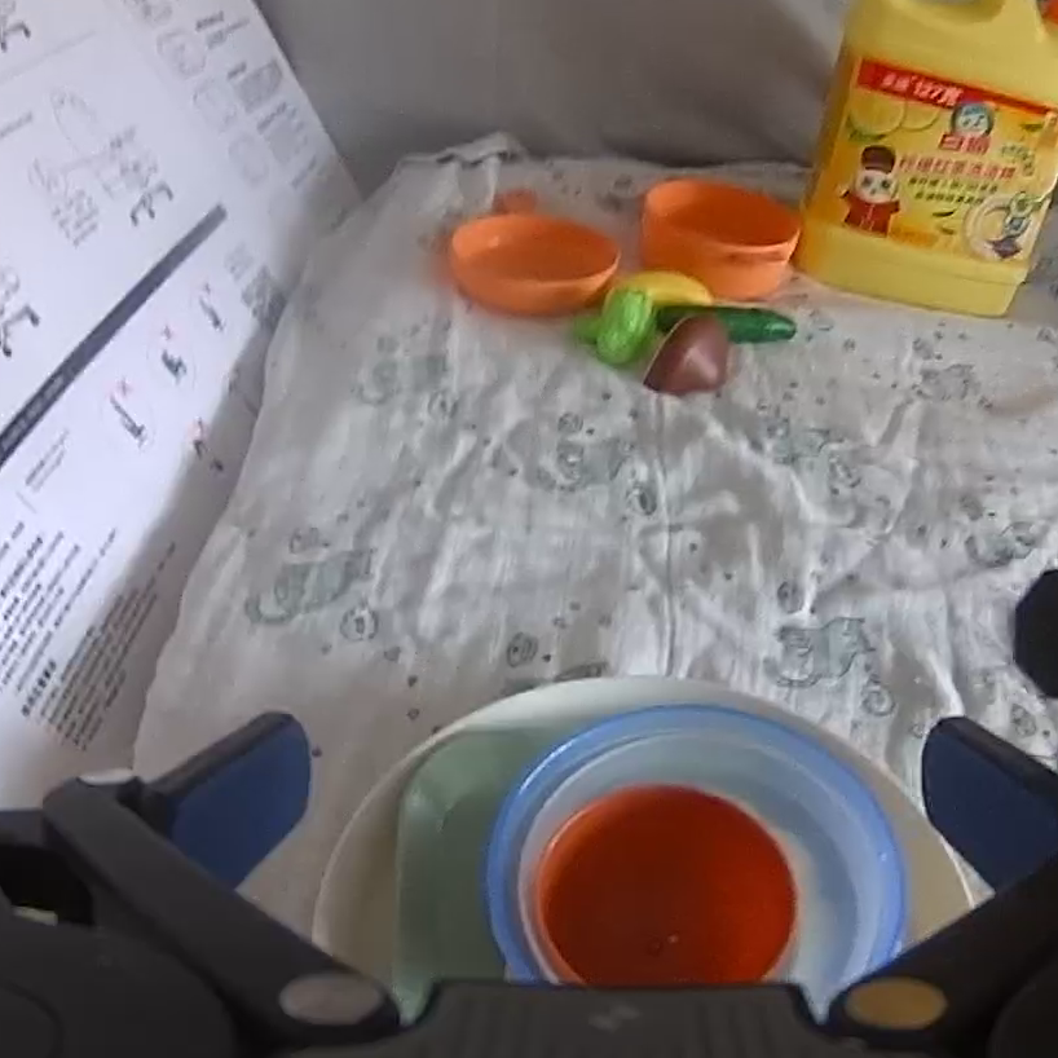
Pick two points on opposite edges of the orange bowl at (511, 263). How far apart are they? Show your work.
True size: about 9.4 cm
Edges: (450, 263), (618, 263)
Size in pixels = 618 - 450 = 168 px
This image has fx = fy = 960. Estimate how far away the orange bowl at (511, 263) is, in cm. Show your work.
Distance = focal length * true size / size in pixels = 960 * 9.4 / 168 = 53.7 cm
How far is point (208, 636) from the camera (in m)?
0.33
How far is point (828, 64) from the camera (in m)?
0.62
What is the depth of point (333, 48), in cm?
65.2
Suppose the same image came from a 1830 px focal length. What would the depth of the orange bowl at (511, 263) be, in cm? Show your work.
Distance = focal length * true size / size in pixels = 1830 * 9.4 / 168 = 102.4 cm
